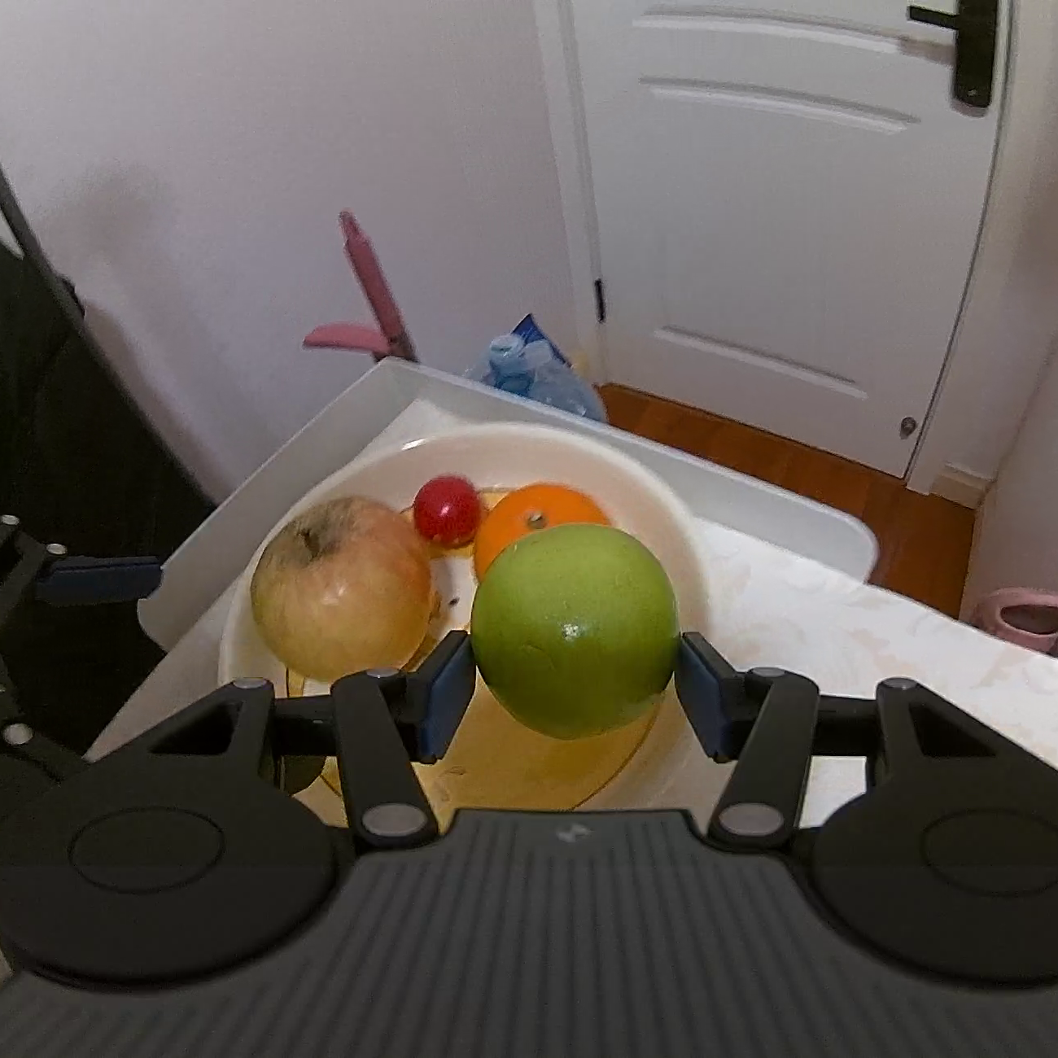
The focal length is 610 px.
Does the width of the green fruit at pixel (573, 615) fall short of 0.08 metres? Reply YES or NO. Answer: YES
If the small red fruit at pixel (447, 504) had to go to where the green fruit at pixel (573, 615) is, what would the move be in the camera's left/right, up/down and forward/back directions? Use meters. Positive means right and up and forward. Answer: [0.054, -0.021, -0.138]
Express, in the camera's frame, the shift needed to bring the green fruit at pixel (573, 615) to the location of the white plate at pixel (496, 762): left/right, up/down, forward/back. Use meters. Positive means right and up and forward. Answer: [-0.027, -0.073, 0.087]
